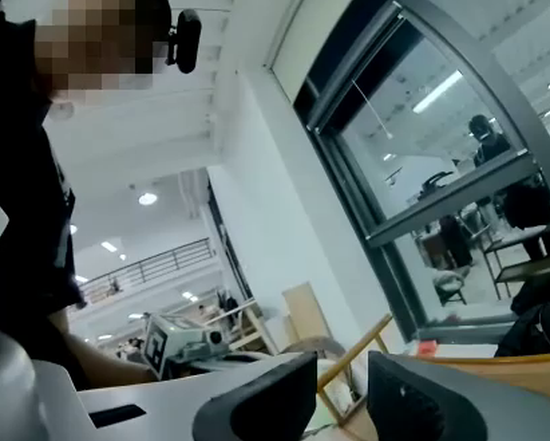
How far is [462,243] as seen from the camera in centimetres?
231.6

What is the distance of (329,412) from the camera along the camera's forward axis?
0.35 meters

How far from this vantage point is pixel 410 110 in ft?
2.52

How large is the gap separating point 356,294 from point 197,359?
86.0cm

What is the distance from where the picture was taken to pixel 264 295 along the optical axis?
2.34 meters

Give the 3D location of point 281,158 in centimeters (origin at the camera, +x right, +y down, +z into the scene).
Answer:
(2.9, -34.2, 114.3)

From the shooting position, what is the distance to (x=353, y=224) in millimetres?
1062

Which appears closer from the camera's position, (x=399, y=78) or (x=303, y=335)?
(x=399, y=78)

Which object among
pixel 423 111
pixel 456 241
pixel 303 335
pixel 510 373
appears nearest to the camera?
pixel 510 373

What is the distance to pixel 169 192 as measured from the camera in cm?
600.0

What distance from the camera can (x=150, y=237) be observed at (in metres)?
6.25

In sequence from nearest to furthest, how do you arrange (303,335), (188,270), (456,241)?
1. (303,335)
2. (456,241)
3. (188,270)

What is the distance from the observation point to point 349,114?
1.11 m

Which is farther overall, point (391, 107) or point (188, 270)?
point (188, 270)

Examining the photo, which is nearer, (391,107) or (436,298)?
(391,107)

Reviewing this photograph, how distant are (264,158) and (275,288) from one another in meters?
1.17

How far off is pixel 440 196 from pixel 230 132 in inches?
71.23

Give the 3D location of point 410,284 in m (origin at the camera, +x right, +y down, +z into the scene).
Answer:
(0.794, 0.373, 0.980)

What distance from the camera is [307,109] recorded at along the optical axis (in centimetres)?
134.1

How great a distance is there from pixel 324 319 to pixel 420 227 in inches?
31.72

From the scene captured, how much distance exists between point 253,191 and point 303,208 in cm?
75.4

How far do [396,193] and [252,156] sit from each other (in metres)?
1.05

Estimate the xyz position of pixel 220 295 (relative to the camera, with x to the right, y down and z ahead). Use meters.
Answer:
(-1.675, 2.117, 5.801)
